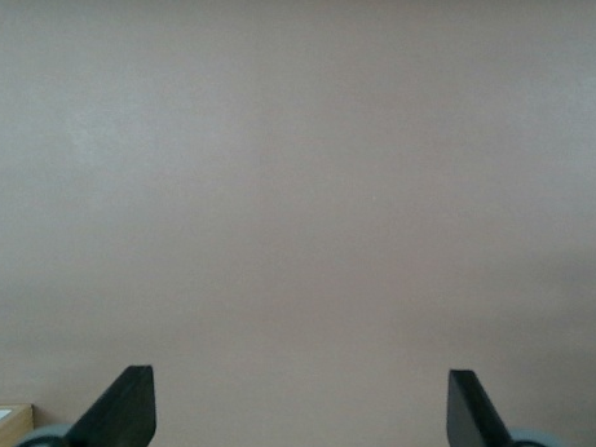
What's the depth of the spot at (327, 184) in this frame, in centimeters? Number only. 53.3
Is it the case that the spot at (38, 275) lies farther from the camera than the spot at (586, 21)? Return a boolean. True
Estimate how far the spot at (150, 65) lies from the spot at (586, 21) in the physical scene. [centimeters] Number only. 46.3
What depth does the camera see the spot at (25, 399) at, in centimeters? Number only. 59.8
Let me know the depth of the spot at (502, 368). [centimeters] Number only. 53.0
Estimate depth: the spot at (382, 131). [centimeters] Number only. 52.1
